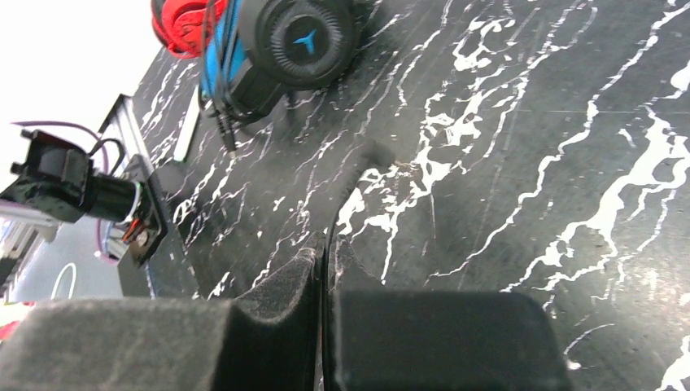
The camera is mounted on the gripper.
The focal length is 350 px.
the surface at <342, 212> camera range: 280 mm.
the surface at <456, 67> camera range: 254 mm.
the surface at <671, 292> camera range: 155 mm.
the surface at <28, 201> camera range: 391 mm.
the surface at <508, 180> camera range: 211 mm.
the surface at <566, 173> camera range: 193 mm.
